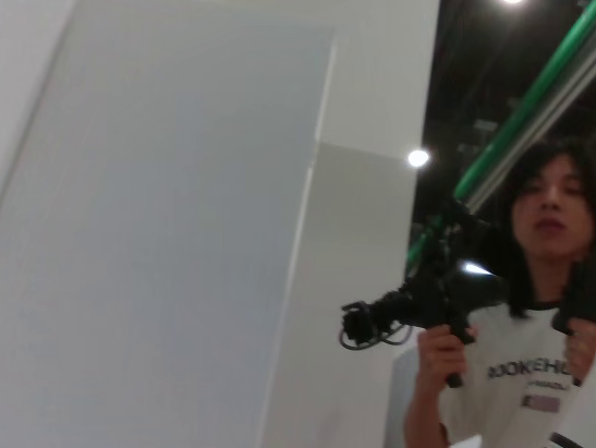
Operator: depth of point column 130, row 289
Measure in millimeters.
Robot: I'd say 825 mm.
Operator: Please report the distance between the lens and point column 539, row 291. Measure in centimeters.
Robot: Roughly 110.5 cm from the viewpoint.
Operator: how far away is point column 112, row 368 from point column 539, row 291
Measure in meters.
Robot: About 0.696 m, straight-line.
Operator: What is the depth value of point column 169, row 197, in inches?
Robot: Maybe 34.1 in.
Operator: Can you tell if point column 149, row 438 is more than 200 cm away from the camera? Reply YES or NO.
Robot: NO.
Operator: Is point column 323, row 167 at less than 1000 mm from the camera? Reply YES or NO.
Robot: NO.
